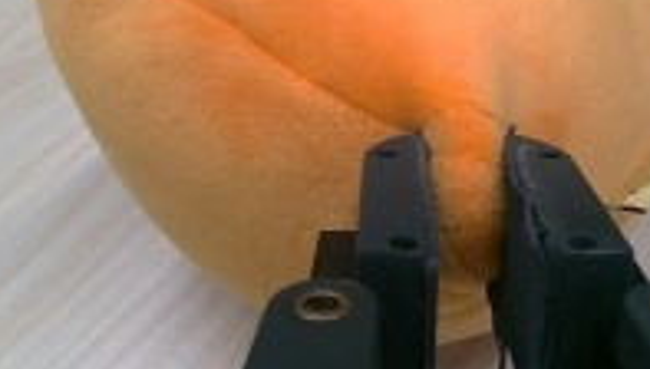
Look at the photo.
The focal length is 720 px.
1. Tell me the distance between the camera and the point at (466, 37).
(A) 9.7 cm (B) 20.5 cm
(A) 9.7 cm
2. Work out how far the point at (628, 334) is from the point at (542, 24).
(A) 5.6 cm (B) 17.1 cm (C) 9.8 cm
(A) 5.6 cm
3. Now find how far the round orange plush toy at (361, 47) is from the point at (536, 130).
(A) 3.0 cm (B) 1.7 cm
(A) 3.0 cm
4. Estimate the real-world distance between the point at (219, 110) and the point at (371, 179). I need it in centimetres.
2.6 cm.
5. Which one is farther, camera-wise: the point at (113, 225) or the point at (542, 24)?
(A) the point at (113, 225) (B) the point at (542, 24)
(A) the point at (113, 225)
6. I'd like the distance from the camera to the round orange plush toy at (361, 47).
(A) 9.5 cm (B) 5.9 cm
(A) 9.5 cm
